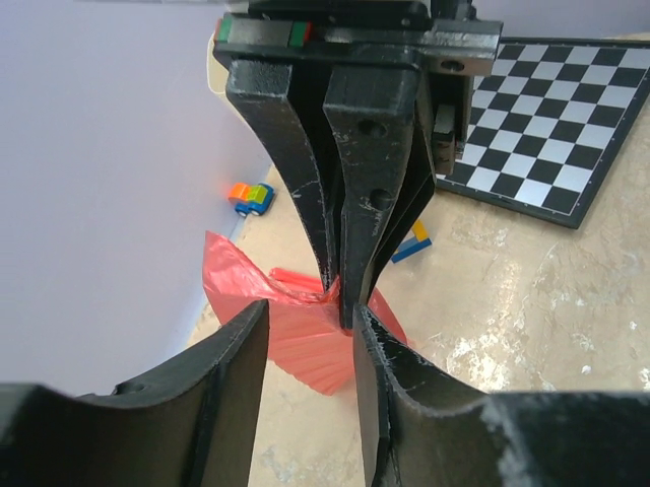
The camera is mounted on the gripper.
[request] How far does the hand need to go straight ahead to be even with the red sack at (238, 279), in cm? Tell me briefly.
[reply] 3.1cm in the pointing direction.
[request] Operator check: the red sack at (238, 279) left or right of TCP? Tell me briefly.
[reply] I'd say left.
